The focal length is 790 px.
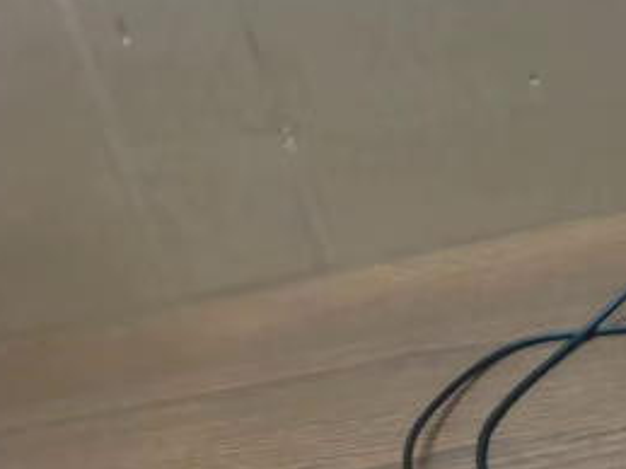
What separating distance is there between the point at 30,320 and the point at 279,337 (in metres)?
0.293

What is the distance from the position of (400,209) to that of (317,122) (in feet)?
0.310

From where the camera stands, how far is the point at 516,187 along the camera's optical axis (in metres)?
0.605

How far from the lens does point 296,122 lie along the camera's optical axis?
622 mm

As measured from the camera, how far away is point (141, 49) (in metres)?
0.627

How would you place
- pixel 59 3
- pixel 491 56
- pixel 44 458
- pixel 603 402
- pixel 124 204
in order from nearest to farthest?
pixel 603 402 → pixel 44 458 → pixel 491 56 → pixel 59 3 → pixel 124 204

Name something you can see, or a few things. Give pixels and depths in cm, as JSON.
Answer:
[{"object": "brown cardboard wall", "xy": [187, 76], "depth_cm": 62.7}]

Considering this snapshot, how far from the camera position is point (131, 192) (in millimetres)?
674

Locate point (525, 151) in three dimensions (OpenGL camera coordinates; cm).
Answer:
(16.2, 6.3, -59.3)

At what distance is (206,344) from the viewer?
1.996ft

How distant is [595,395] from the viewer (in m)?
0.404

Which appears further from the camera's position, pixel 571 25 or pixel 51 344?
pixel 51 344

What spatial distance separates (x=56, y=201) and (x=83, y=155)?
52mm

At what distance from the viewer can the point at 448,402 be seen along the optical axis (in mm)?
438

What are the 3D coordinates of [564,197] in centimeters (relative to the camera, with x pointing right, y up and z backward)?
(19.5, 2.8, -60.1)

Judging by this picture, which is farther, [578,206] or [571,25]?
[578,206]

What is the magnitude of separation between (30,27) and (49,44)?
0.019m

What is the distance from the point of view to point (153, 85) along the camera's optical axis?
0.636m
